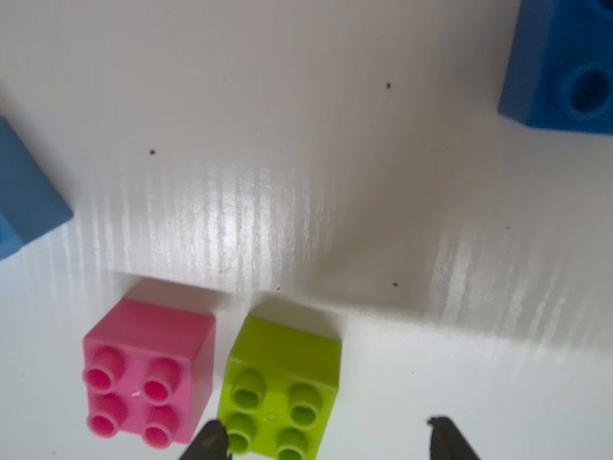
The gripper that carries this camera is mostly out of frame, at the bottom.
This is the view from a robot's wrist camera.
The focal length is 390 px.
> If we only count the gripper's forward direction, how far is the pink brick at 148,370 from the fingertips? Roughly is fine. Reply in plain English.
The forward offset of the pink brick at 148,370 from the gripper's fingertips along the gripper's axis is 0.02 metres.
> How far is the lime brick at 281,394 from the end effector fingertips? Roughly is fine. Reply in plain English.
Measured at the fingertips, my distance to the lime brick at 281,394 is 0.02 metres.
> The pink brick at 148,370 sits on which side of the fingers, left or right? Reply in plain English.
In the photo, the pink brick at 148,370 is found to the left of the gripper.
